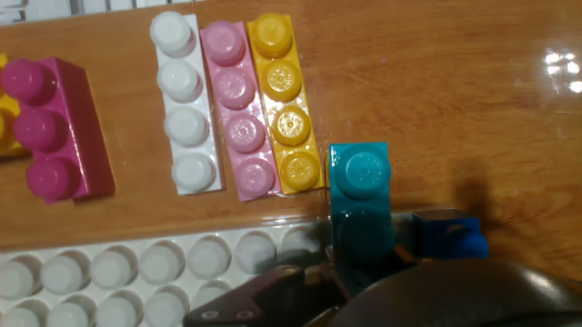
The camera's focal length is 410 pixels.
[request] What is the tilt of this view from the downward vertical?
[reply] 1 deg
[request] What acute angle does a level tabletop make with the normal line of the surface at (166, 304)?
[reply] 87 deg
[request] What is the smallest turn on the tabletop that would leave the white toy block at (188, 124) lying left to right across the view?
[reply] 82 deg
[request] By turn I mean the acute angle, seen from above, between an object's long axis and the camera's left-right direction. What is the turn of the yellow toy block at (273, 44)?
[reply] 78 deg
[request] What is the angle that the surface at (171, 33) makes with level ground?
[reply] 4 deg
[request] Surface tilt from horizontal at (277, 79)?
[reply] 6 deg
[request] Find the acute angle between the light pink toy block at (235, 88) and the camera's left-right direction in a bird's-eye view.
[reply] 77 deg
